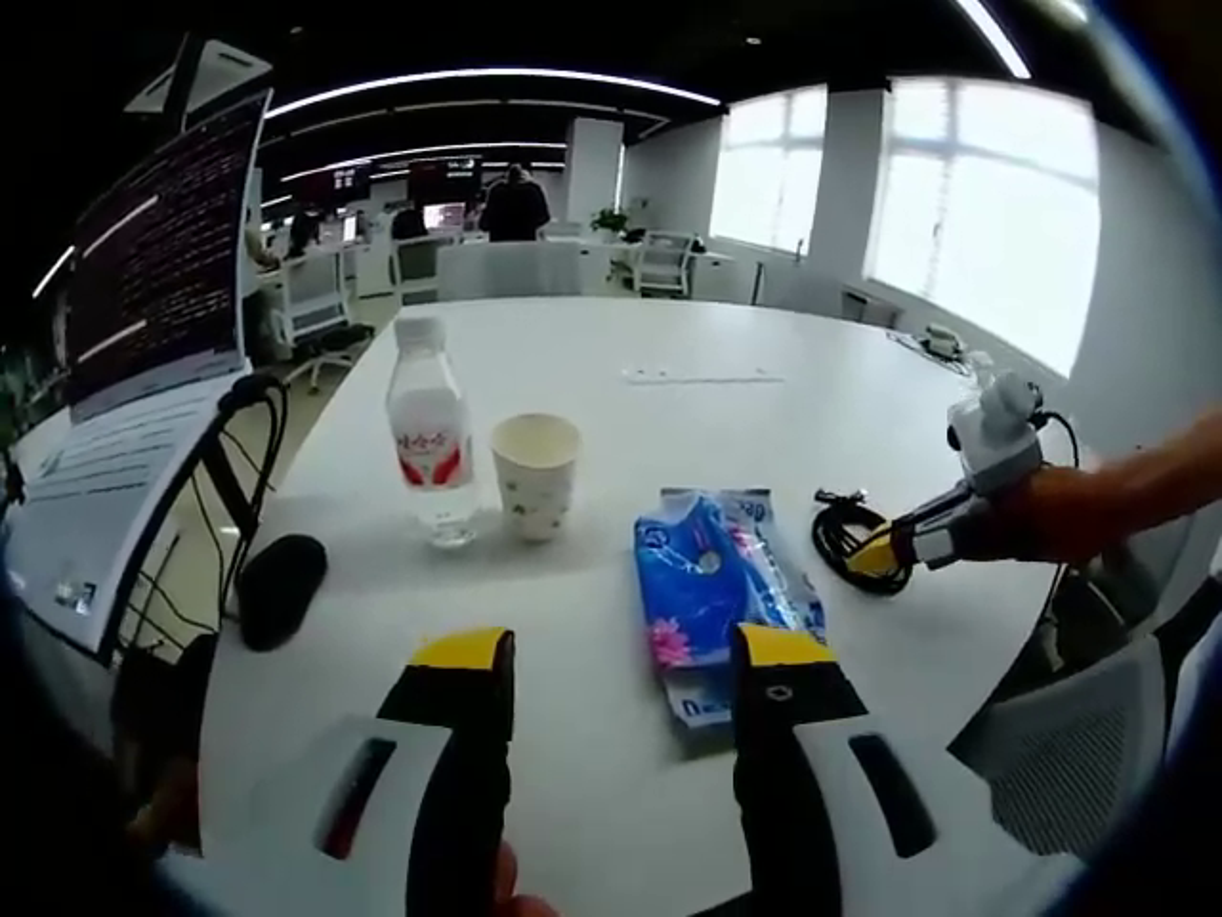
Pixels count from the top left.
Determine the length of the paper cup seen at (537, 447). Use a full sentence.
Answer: Lengthwise, the paper cup seen at (537, 447) comes in at around 9.7 cm.
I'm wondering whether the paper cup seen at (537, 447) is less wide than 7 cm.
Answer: yes
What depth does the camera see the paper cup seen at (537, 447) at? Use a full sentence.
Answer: In this image, the depth of the paper cup seen at (537, 447) is roughly 31.2 cm.
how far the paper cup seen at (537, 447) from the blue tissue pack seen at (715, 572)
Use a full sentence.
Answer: A string stretched from the paper cup seen at (537, 447) to the blue tissue pack seen at (715, 572) would measure 16.3 cm.
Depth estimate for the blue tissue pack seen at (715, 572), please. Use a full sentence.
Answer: Looking through the camera, the blue tissue pack seen at (715, 572) is about 25.9 cm away.
